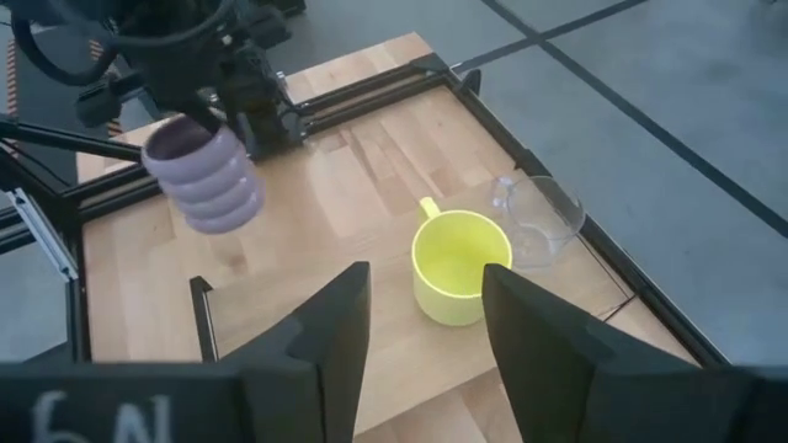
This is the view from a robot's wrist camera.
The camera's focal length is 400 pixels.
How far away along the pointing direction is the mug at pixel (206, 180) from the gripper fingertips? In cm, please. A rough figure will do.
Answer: 28 centimetres
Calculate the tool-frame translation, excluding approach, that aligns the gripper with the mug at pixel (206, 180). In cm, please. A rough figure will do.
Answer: left: 19 centimetres, down: 4 centimetres
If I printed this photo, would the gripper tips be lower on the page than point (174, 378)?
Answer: no
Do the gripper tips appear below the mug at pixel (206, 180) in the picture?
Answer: yes
